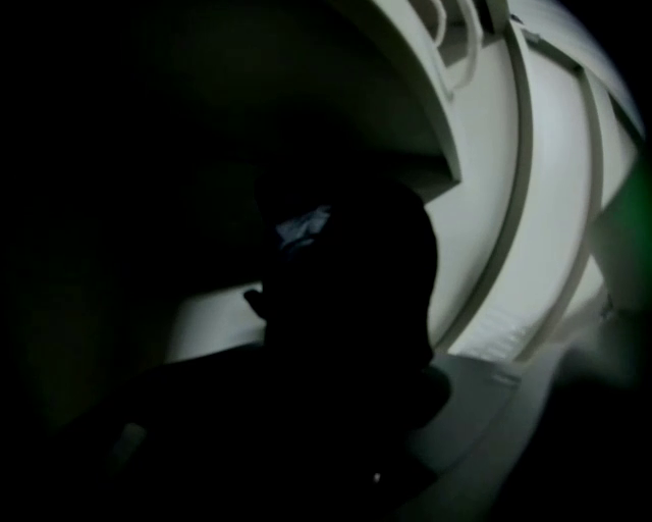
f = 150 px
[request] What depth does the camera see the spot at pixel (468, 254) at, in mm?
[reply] 109
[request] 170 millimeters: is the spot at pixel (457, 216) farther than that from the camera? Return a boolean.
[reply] false
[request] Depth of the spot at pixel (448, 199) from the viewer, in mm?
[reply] 116
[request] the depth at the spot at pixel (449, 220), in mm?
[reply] 118
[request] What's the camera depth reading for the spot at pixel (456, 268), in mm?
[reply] 118
